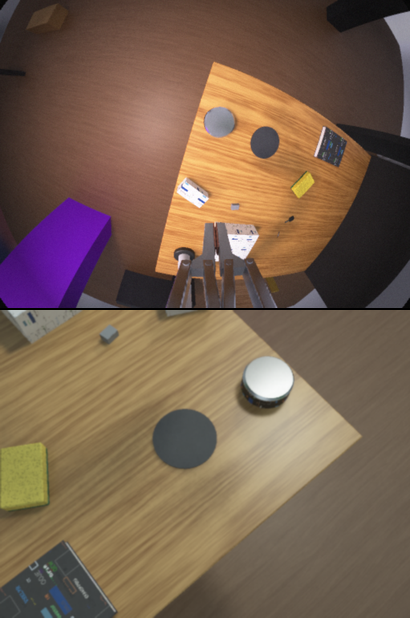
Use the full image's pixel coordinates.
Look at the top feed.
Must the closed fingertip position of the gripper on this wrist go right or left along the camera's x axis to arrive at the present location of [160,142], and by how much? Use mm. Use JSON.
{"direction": "left", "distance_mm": 357}

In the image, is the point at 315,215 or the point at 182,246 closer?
the point at 182,246

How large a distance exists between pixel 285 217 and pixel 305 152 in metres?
0.286

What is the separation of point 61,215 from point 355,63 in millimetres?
3821

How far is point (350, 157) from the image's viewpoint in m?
0.533

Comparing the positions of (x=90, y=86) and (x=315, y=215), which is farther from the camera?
(x=90, y=86)

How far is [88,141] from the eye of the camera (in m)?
1.115

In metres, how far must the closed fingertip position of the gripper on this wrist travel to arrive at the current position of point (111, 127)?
1.285

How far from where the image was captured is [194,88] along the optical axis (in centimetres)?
110.2

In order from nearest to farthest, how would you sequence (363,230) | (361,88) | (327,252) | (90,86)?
1. (363,230)
2. (327,252)
3. (90,86)
4. (361,88)

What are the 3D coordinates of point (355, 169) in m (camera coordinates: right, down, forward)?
(0.808, 0.080, 0.556)

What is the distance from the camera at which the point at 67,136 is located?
1072 mm

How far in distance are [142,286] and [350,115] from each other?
11.273 feet

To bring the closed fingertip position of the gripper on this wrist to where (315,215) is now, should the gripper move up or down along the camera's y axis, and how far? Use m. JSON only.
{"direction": "down", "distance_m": 0.237}

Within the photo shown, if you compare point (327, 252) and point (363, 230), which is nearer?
point (363, 230)

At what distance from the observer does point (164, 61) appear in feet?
3.367

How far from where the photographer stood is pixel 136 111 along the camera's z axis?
110.3 cm

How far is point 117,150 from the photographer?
1.164m

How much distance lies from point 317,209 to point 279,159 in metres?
0.391

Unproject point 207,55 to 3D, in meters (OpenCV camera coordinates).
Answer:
(0.016, -0.767, 1.040)

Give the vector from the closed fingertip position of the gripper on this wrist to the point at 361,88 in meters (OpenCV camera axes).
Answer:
(2.117, -0.967, 1.061)

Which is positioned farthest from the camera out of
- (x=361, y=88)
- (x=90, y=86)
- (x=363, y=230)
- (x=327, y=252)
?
(x=361, y=88)

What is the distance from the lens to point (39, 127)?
0.998 metres

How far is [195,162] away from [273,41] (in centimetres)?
133.1

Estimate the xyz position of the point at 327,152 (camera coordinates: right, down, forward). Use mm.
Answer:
(485, -8, 485)

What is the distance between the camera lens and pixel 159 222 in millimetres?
1370

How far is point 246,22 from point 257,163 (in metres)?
1.275
